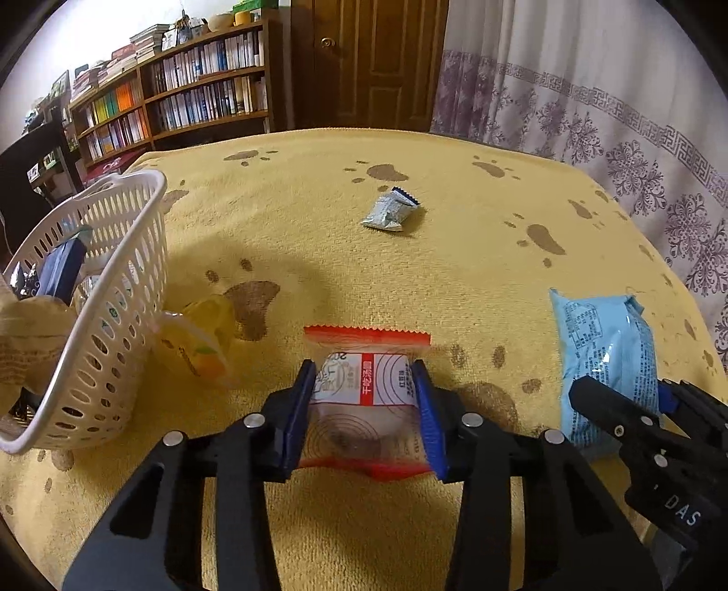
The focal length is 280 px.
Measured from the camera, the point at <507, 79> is 0.644 m away.
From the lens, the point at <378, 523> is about 0.086 m away.
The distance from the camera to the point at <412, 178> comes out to 0.259 m.
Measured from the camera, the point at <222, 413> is 0.111 m away.
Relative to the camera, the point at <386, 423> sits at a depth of 0.094 m.
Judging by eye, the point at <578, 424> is 0.100 m from the camera.
